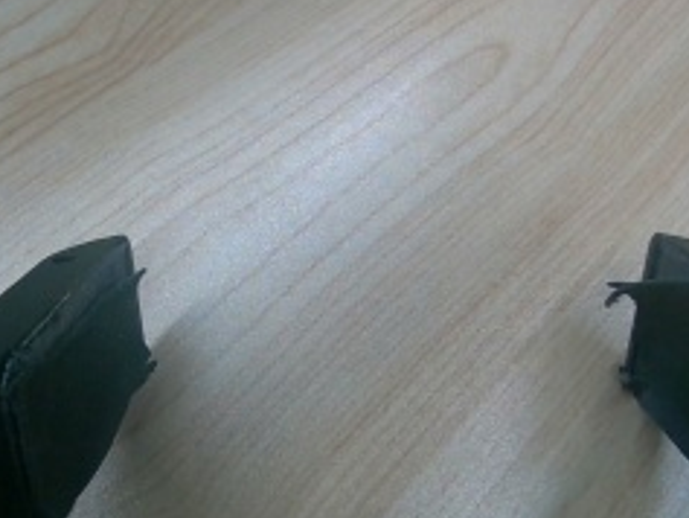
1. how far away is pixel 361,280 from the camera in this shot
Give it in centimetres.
Pixel 361,280 sits about 11.0 cm away.
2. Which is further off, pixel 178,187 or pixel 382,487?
Pixel 178,187 is further.
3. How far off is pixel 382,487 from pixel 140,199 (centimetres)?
Looks like 6.7 cm.
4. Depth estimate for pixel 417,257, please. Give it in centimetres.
Its depth is about 11.2 cm.
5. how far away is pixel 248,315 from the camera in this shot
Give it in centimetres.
Around 10.8 cm.
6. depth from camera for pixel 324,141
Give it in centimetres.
Estimated at 12.3 cm.
